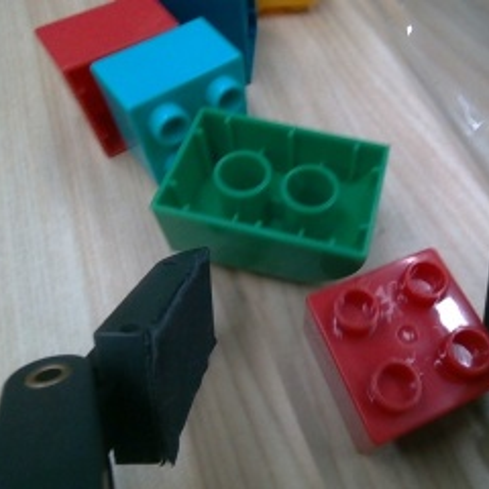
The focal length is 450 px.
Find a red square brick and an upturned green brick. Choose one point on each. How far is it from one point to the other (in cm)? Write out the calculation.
Red square brick: pixel (394, 353), depth ≈ 8.7 cm
Upturned green brick: pixel (276, 210), depth ≈ 10.6 cm
Difference across the image ≈ 3.8 cm
Depth difference = 10.6 - 8.7 = 1.9 cm
Straight-line distance = √(difference across the image² + depth difference²) = √(3.8² + 1.9²) = 4.2 cm
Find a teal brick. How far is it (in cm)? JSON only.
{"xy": [170, 86], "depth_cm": 10.4}
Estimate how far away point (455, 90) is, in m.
0.151
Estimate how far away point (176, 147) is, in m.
0.114
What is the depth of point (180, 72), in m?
0.106
